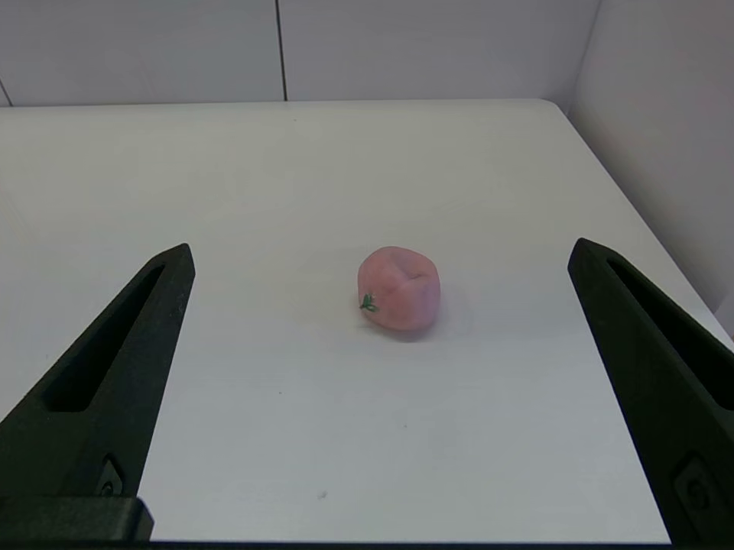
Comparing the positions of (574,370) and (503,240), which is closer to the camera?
(574,370)

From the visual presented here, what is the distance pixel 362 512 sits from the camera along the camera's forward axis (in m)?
0.281

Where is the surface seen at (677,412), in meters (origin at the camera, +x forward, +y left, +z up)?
(0.089, -0.053, -0.024)

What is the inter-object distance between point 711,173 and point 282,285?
1.290ft

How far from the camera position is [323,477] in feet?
0.964

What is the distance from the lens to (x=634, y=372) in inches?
4.01

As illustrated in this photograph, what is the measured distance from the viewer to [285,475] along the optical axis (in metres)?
0.292

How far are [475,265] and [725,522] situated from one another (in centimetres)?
37.4

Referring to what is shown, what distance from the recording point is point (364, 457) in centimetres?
30.6

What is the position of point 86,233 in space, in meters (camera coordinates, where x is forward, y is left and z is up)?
(0.436, 0.267, 0.041)

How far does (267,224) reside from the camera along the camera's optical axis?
18.22 inches

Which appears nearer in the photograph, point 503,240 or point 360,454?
point 360,454

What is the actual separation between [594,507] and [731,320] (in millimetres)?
270

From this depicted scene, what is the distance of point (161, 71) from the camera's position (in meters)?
0.604

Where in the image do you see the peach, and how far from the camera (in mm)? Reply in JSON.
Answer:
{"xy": [398, 288], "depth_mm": 360}

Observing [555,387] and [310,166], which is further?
[310,166]

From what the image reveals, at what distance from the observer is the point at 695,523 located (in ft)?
0.273

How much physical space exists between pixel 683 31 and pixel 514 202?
0.717 ft
